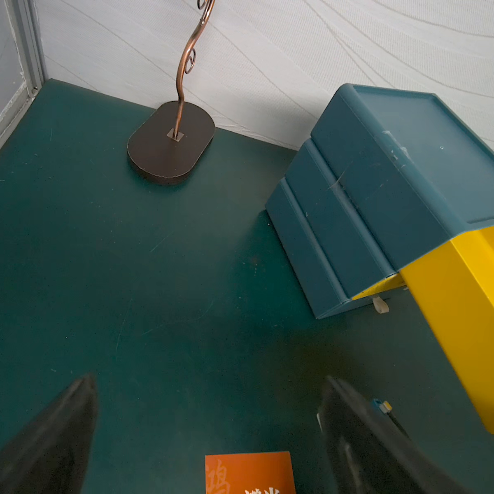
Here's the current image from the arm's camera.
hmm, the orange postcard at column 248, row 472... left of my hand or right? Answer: right
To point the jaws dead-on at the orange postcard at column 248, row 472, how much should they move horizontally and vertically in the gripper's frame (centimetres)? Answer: right 4.1 centimetres, down 25.1 centimetres
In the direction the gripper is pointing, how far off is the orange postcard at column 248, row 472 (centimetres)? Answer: ~9.8 centimetres
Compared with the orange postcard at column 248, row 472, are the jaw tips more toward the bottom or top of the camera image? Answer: top
